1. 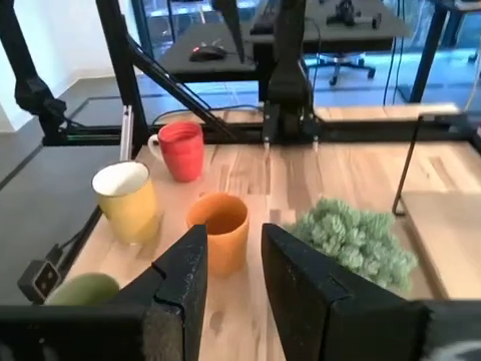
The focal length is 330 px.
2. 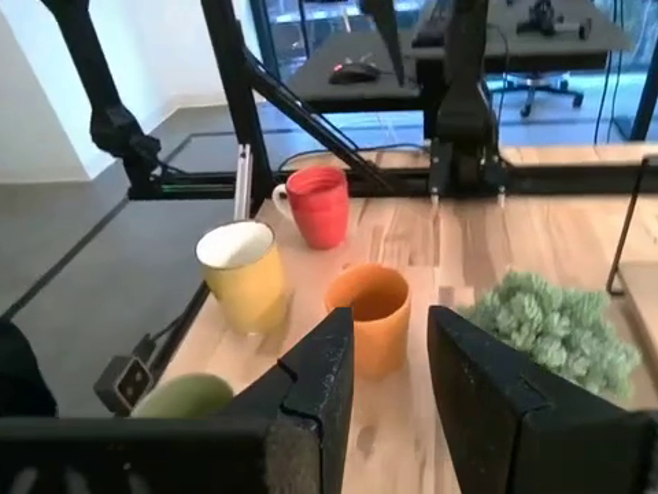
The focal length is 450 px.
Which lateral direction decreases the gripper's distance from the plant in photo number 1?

right

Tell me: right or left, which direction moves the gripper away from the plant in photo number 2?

left

